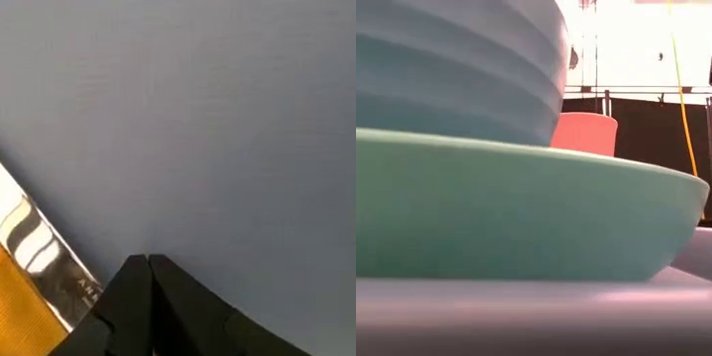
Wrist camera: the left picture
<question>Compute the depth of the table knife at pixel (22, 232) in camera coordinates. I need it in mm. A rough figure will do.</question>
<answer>123 mm.</answer>
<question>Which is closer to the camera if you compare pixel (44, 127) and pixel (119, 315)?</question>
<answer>Pixel (119, 315) is closer to the camera.</answer>
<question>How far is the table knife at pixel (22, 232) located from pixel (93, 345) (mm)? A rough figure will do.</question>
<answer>That's roughly 70 mm.</answer>
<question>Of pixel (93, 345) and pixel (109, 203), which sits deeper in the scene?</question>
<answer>Looks like pixel (109, 203).</answer>
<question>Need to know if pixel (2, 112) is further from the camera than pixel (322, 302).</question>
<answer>Yes.</answer>
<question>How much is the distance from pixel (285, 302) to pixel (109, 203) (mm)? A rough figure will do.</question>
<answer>About 51 mm apart.</answer>
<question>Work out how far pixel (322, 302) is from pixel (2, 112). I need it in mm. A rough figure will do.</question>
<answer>Looks like 96 mm.</answer>
